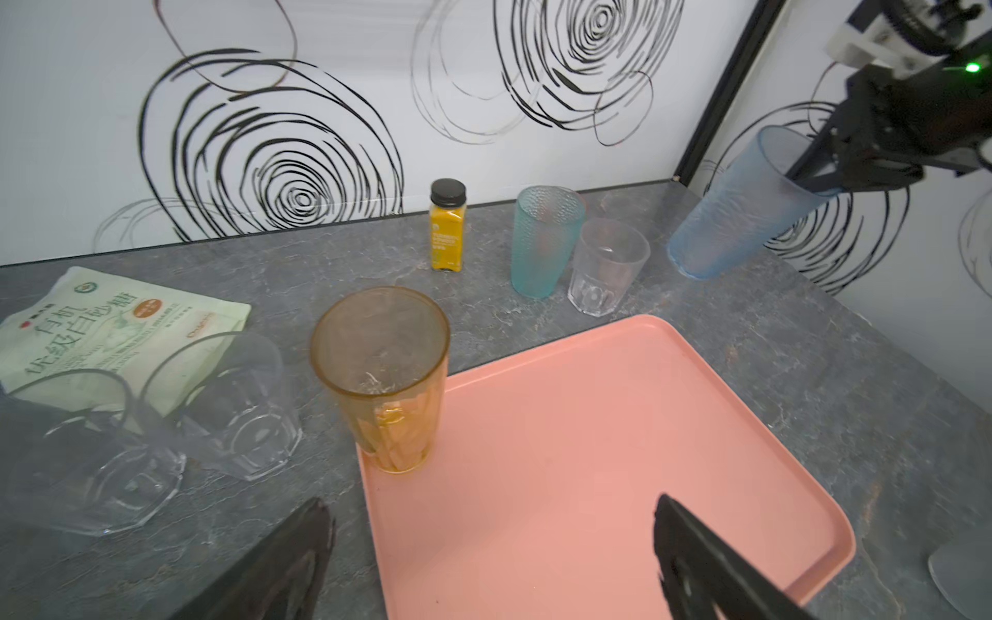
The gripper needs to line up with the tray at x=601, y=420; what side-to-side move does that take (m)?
right: 0.112m
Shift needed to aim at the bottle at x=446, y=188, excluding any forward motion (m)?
left: 0.050m, up: 0.029m
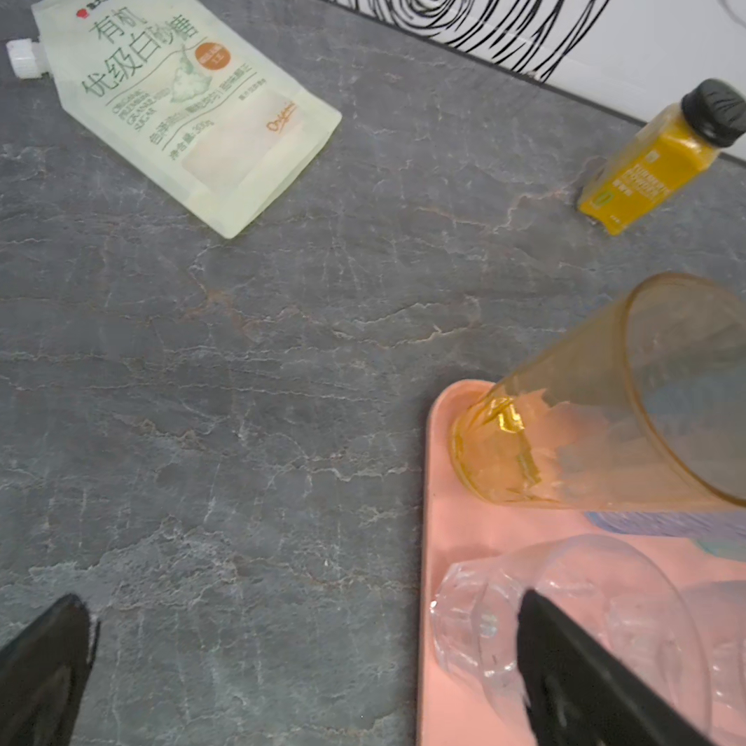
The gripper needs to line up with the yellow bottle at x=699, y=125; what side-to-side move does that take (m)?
right: 0.260m
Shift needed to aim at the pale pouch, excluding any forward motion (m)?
left: 0.078m, up: 0.085m
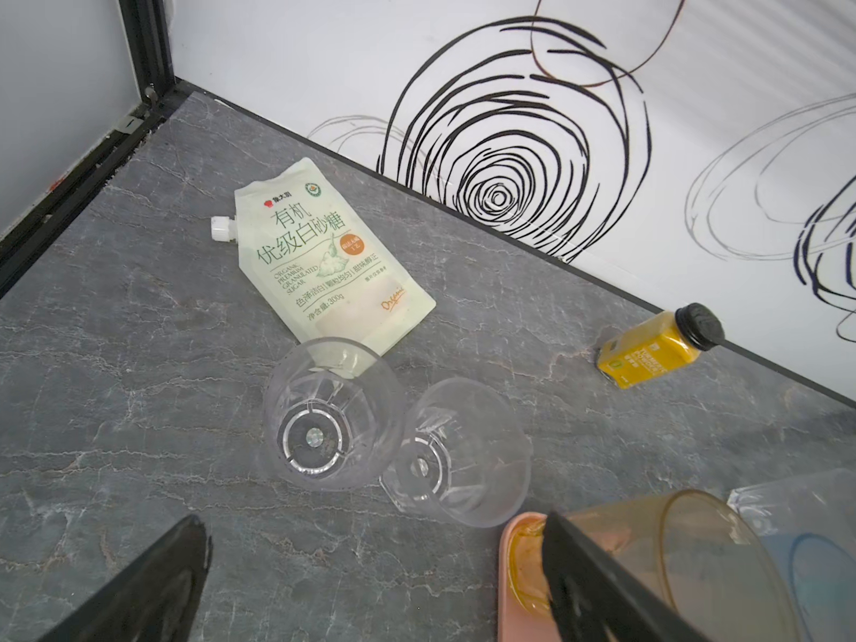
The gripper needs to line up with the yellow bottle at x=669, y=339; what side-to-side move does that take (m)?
right: 0.288m
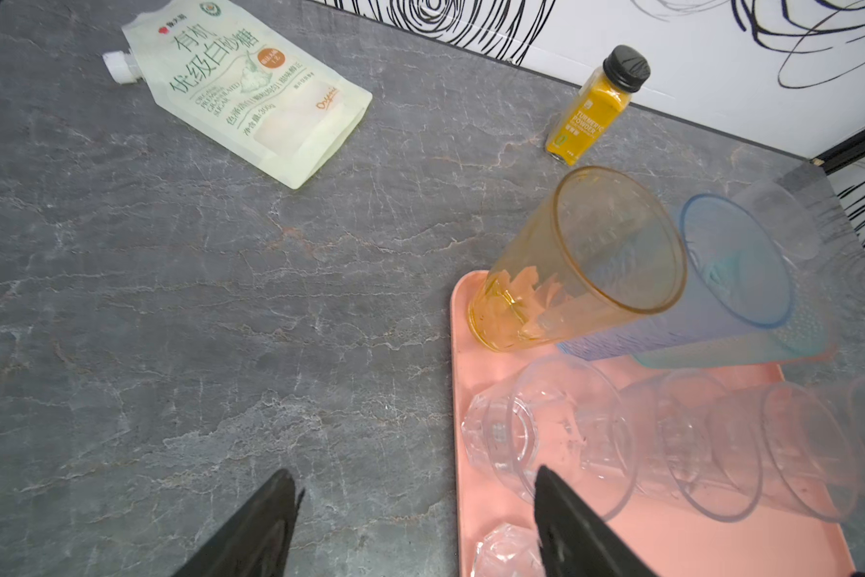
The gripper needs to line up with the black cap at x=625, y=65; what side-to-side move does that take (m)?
right: 0.200m
